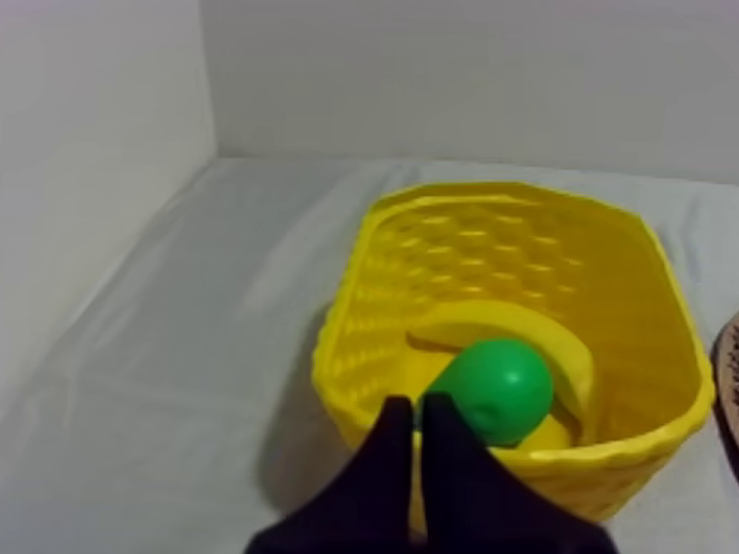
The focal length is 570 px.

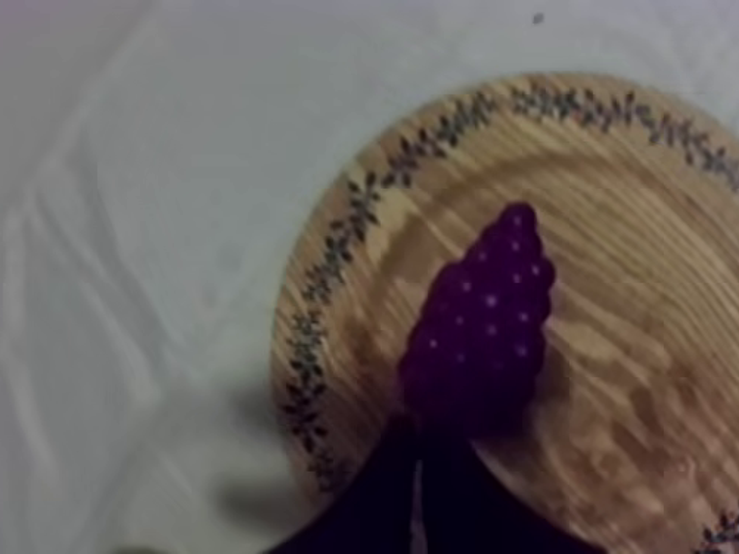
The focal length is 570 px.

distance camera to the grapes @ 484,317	0.311m
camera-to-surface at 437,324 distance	0.320m
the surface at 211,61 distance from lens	0.395m
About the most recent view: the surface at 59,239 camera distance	0.413m
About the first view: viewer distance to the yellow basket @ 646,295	0.316m
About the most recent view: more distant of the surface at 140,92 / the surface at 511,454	the surface at 140,92
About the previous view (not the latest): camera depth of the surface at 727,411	0.316m
